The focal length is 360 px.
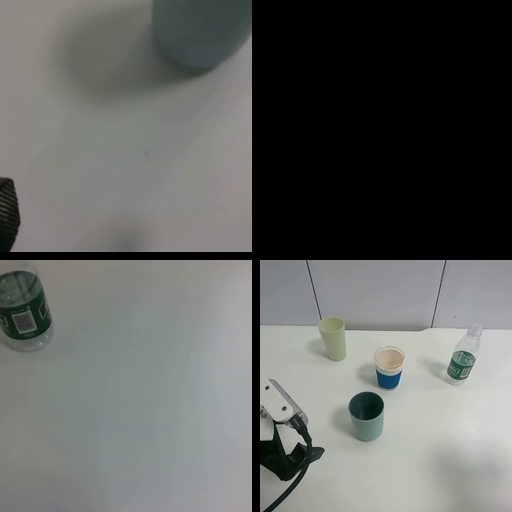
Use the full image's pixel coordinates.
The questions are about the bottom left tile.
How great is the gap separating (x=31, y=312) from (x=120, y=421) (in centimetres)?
15.1

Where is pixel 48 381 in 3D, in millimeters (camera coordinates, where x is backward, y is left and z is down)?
(-415, 89, -6)

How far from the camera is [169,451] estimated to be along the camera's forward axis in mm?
360

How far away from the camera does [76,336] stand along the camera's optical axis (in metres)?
0.454

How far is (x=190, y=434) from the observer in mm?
370

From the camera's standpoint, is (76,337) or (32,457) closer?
(32,457)

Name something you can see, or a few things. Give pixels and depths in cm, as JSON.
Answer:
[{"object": "bottle", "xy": [18, 305], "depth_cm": 37.5}]

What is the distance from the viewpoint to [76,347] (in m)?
0.444

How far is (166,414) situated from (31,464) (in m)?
0.147

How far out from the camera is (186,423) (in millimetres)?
378

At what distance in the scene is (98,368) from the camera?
0.424 meters

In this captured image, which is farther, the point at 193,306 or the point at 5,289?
the point at 193,306

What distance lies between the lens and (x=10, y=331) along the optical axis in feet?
1.326

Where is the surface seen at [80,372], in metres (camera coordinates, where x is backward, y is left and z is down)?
(-0.420, 0.054, -0.015)

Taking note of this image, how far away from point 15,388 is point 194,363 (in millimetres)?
209

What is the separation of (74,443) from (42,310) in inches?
6.00

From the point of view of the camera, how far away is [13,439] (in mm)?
372
